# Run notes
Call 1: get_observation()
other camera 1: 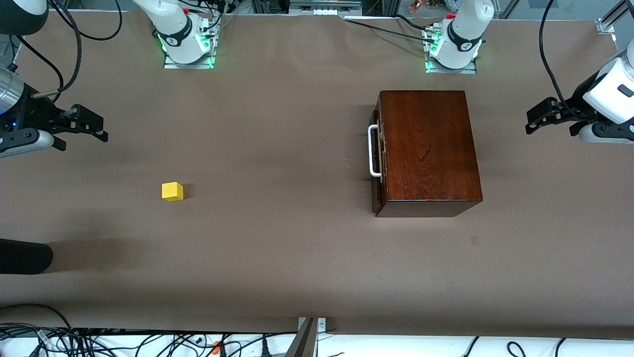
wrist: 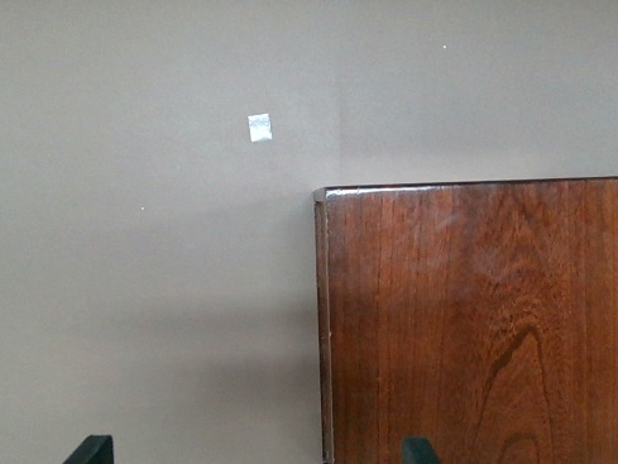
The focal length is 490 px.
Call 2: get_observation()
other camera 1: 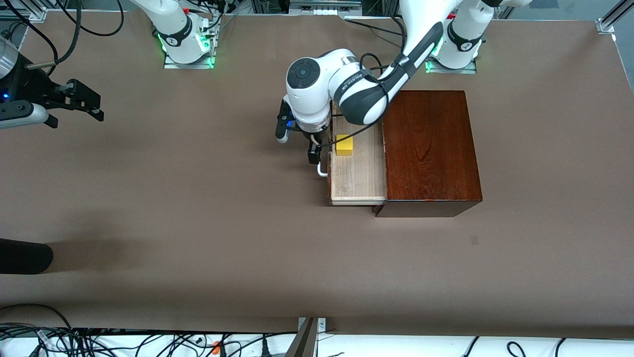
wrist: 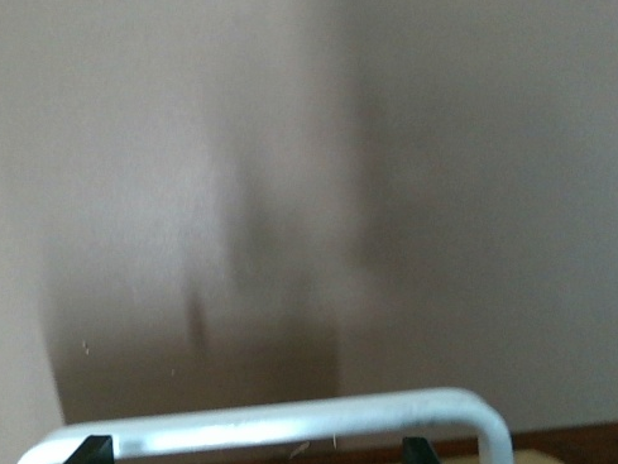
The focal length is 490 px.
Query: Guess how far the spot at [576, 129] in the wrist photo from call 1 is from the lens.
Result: Seen from the camera, the spot at [576, 129] in the wrist photo from call 1 lies at a depth of 591mm.
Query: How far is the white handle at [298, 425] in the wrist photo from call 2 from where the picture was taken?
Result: The estimated depth of the white handle at [298, 425] in the wrist photo from call 2 from the camera is 165mm.
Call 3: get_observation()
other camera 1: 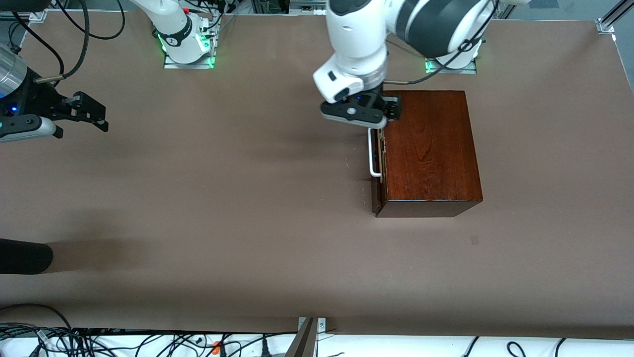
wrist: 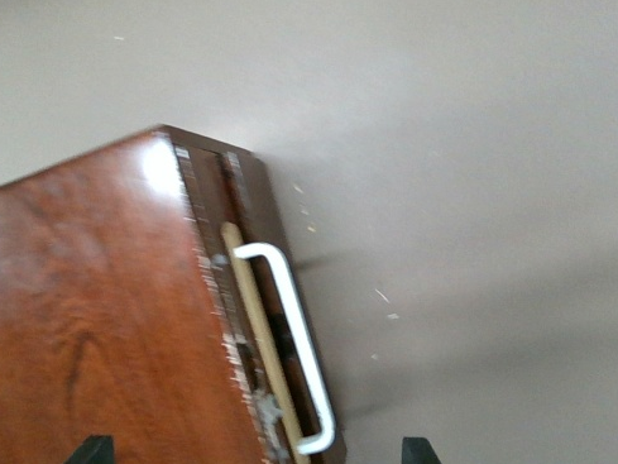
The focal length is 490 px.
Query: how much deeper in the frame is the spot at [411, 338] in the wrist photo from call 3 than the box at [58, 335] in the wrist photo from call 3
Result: Relative to the box at [58, 335] in the wrist photo from call 3, the spot at [411, 338] in the wrist photo from call 3 is further back by 174mm.
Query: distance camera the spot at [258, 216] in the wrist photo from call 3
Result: The spot at [258, 216] in the wrist photo from call 3 sits 430mm from the camera.
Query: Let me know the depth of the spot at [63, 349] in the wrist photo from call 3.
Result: The scene depth at the spot at [63, 349] in the wrist photo from call 3 is 331mm.
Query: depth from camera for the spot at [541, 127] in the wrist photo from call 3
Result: The spot at [541, 127] in the wrist photo from call 3 lies at roughly 473mm from the camera.
